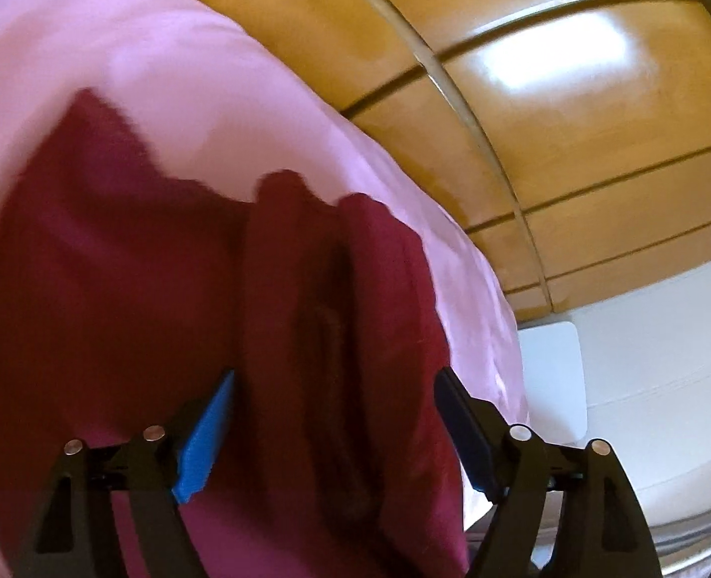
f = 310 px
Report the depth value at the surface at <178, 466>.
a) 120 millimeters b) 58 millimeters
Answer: b
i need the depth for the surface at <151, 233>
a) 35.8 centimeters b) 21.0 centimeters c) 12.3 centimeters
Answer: c
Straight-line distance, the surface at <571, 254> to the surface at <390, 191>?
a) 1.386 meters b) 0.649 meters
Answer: b
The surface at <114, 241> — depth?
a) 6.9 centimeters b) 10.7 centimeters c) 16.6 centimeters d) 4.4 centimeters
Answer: b
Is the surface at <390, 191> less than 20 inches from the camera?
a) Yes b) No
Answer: a
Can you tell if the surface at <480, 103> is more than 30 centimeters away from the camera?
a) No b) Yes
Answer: b
